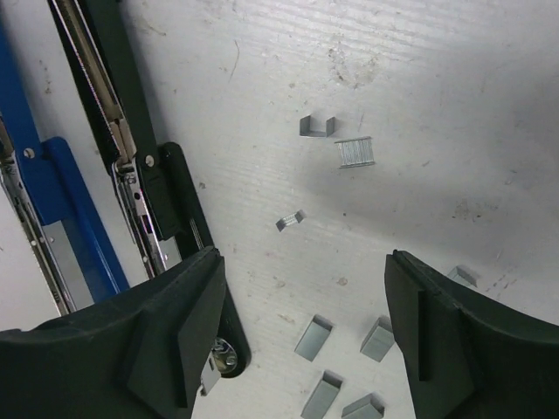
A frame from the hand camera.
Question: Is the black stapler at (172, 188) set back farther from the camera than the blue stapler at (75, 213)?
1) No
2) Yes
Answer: 1

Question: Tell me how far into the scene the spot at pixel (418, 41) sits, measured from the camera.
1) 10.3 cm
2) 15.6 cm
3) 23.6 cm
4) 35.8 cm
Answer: 2

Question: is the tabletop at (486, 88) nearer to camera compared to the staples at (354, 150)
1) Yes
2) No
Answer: 1

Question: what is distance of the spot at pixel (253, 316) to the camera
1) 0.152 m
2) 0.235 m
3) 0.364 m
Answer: 2

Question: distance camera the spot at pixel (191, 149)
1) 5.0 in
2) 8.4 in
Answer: 2

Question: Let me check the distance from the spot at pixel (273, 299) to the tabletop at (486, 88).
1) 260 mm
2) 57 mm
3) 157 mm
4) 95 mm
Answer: 3

